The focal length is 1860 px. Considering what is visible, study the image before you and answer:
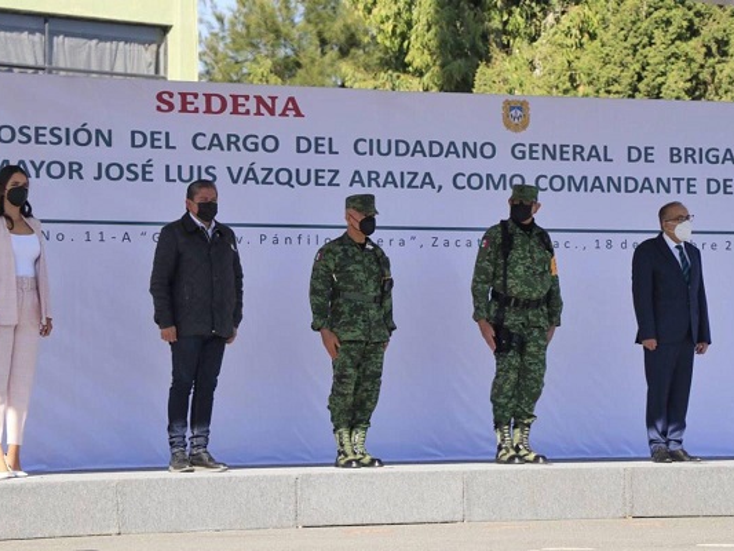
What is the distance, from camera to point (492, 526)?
10427 millimetres

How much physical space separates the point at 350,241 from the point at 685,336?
7.31 ft

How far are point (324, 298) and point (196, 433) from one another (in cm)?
108

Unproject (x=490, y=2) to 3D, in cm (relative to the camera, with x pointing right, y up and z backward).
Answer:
(223, 492, -3337)

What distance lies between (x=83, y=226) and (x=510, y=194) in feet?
8.97

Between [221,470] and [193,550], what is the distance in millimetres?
1249

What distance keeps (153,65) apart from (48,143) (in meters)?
11.0

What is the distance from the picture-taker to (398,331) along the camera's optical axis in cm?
1166

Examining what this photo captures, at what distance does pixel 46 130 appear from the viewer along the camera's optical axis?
1088cm

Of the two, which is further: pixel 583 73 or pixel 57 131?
pixel 583 73

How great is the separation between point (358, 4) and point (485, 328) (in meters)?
24.0

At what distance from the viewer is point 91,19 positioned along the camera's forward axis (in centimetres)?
2115

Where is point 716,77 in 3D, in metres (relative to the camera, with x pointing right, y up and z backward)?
(5.66, 3.20, -30.01)

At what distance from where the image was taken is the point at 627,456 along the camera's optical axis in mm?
12073

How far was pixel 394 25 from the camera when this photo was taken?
1327 inches

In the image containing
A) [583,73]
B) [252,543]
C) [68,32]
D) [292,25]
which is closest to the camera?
[252,543]

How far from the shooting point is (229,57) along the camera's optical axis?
48575 mm

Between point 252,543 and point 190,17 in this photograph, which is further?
point 190,17

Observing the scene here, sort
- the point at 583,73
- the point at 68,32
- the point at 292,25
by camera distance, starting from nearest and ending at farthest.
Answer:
1. the point at 68,32
2. the point at 583,73
3. the point at 292,25

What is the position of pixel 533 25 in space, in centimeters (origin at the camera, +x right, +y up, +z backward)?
(305, 458, -3396)

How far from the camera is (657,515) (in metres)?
10.9

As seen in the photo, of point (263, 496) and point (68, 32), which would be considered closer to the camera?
point (263, 496)

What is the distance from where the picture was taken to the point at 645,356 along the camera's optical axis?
11.7 m
